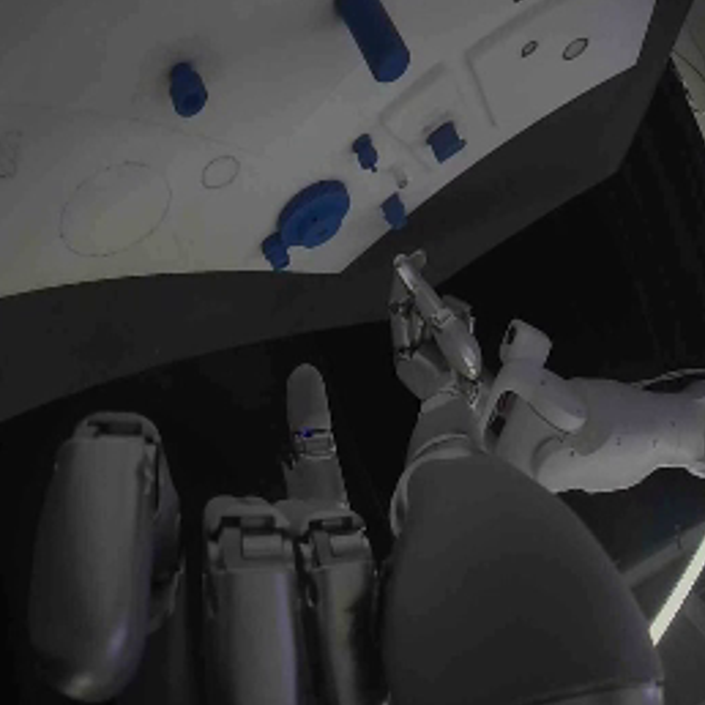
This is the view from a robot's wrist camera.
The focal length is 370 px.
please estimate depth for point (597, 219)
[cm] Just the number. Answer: 130.9
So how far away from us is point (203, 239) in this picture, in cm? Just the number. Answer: 25.8
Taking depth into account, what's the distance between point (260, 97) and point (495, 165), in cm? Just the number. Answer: 32.5
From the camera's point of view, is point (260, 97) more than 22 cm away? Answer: No.
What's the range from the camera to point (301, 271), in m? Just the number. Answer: 0.411
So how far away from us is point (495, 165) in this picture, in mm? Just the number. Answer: 403
